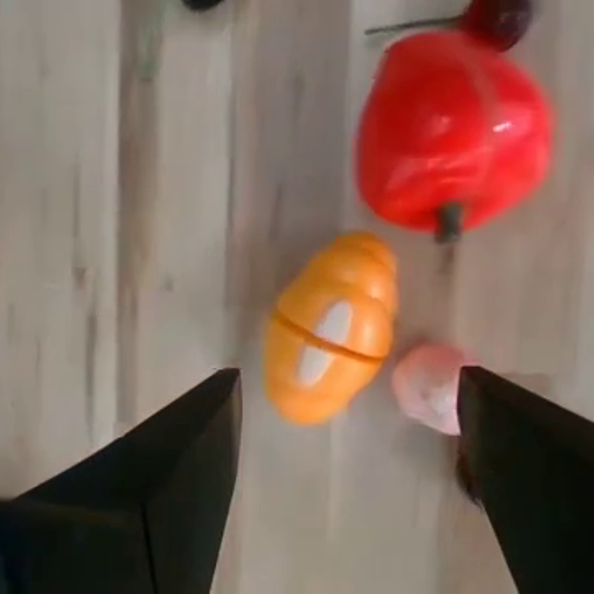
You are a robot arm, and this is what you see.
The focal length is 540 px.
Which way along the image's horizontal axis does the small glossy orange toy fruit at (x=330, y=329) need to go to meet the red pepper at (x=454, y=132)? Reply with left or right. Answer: Right.
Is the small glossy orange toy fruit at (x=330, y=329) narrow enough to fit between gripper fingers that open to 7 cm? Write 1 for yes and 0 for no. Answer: 1
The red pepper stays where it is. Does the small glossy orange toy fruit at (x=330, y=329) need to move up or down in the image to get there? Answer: Up.
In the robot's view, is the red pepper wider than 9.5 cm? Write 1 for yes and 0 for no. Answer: 0
